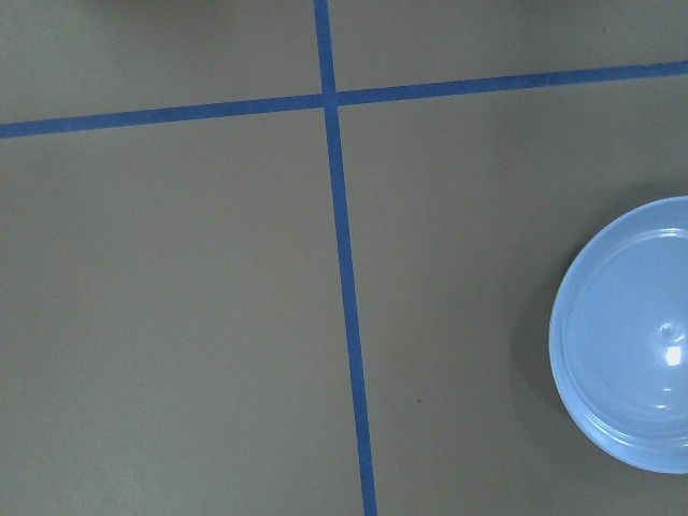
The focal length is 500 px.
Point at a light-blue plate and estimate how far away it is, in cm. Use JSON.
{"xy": [634, 345], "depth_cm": 38.0}
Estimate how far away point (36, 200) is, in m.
0.362
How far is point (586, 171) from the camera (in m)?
0.372
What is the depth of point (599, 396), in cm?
37.7
